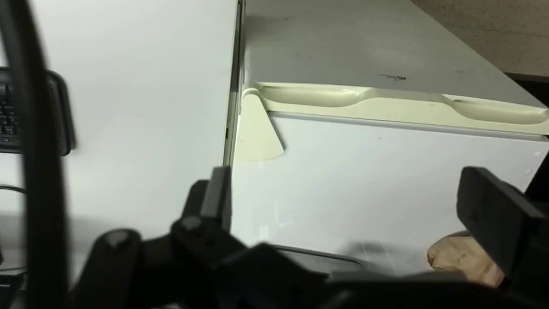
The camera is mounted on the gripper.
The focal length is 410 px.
**Question:** The surface at x=321, y=266 — depth?
(1) 0.737 m
(2) 0.303 m
(3) 0.472 m
**Answer:** 1

**Question:** Please verify whether the lens is less than 0.2 m from the surface at x=502, y=213.
(1) Yes
(2) No
**Answer:** 1

**Question:** At what distance from the camera does the surface at x=308, y=100 appear?
(1) 0.599 m
(2) 1.161 m
**Answer:** 1

